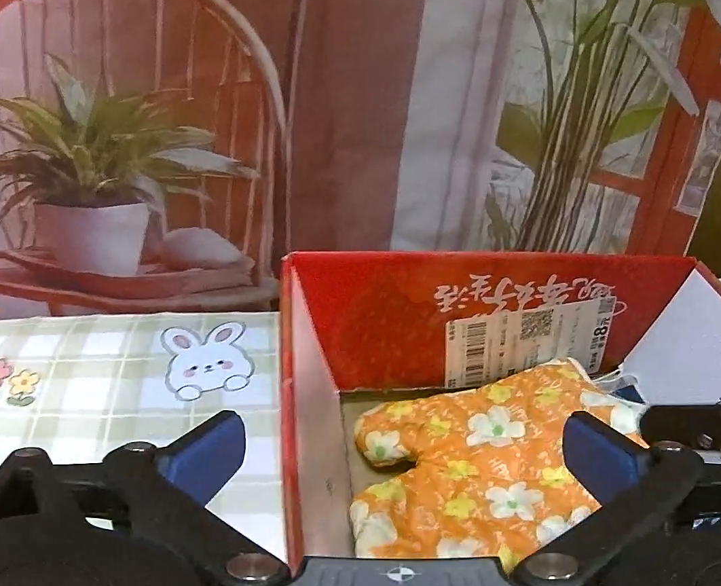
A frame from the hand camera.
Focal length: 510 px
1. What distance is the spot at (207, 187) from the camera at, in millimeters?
470 millimeters
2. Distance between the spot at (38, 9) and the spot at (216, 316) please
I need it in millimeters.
341 millimeters
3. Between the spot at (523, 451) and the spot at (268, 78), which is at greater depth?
the spot at (268, 78)
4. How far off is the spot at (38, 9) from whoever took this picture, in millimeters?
338 millimeters
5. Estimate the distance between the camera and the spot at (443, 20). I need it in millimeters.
389 millimeters
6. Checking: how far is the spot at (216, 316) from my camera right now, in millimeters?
446 millimeters
